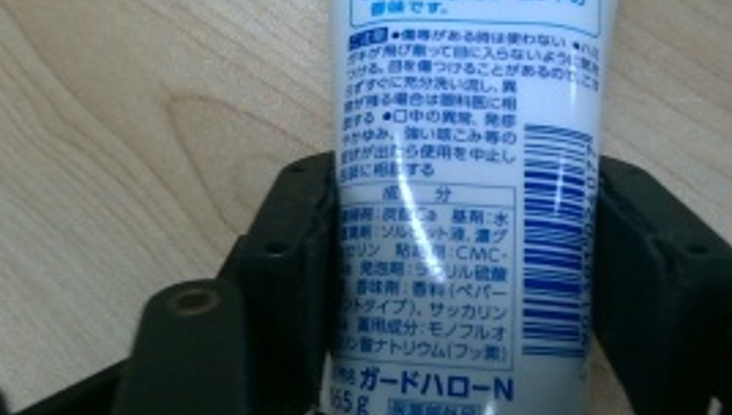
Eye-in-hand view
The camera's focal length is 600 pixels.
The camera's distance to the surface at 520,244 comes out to 8 cm.
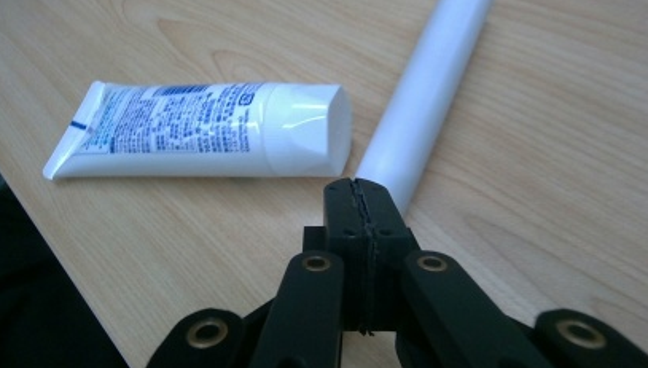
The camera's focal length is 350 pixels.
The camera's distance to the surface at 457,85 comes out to 15 cm.
